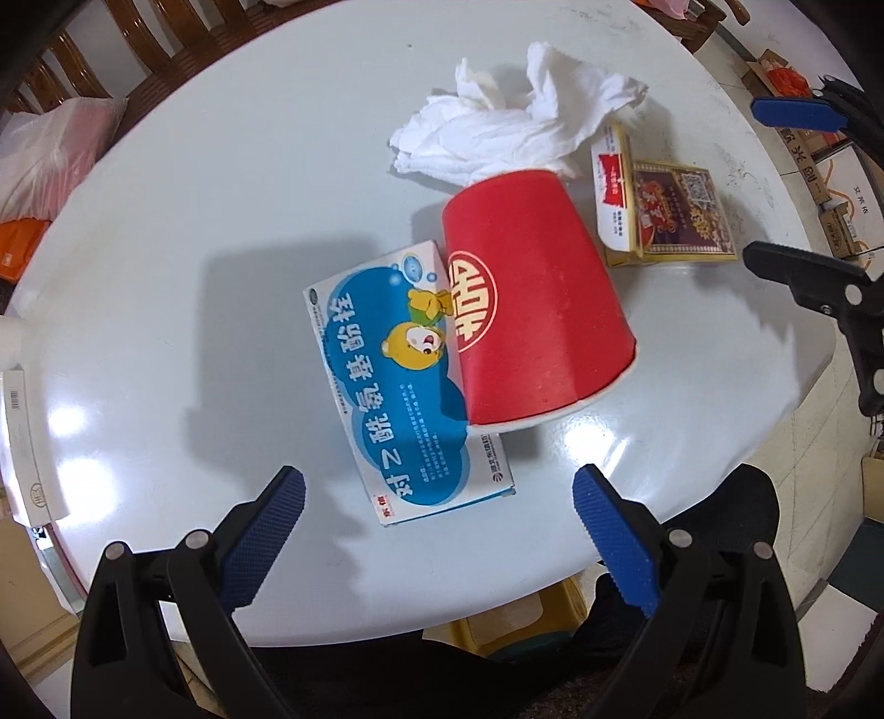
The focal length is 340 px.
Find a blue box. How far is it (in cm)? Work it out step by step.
Location: (398, 381)
Edges: (366, 262), (447, 510)
Span in the image = sqrt((447 - 366)^2 + (510 - 262)^2) = 261 px
Real span ≈ 10.6 cm
Distance from the camera = focal length * real span / span in the image = 340 * 10.6 / 261 = 13.8 cm
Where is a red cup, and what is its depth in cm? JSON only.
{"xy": [530, 298], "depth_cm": 10.2}
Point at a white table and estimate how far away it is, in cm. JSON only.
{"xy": [165, 233], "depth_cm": 15.4}
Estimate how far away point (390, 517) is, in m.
0.132
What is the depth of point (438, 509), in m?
0.131
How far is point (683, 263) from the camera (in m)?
0.146
